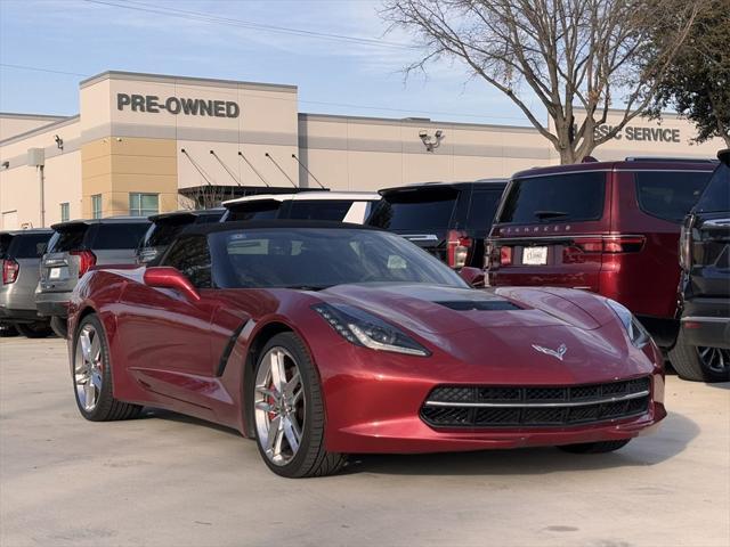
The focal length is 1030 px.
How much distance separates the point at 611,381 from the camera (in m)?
5.16

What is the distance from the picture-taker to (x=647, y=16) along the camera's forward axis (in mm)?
20031

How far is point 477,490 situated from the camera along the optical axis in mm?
5062

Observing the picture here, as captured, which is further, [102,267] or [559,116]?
[559,116]

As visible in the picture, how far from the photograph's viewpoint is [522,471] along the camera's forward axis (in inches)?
216

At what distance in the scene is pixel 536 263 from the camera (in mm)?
9203

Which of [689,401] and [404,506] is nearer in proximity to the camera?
[404,506]

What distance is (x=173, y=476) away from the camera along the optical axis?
218 inches

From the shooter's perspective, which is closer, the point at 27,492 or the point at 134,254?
the point at 27,492

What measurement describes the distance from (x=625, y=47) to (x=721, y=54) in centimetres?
203

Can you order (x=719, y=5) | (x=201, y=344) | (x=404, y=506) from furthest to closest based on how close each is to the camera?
1. (x=719, y=5)
2. (x=201, y=344)
3. (x=404, y=506)

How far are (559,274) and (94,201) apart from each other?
4210cm

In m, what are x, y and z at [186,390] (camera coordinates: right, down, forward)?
(-1.06, 0.69, 6.13)

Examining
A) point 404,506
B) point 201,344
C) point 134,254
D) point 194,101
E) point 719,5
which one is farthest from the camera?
point 194,101

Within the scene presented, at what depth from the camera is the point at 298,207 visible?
12039 millimetres

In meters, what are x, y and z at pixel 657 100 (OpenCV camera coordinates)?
(6.42, -3.79, 22.72)

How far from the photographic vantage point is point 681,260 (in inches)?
292

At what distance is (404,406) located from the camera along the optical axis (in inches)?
192

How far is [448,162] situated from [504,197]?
44.6 meters

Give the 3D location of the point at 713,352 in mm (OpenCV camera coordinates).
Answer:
(3033, 690, 9008)

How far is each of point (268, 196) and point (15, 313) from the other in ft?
19.6

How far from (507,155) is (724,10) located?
1424 inches

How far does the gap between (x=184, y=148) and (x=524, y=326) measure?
43686 mm
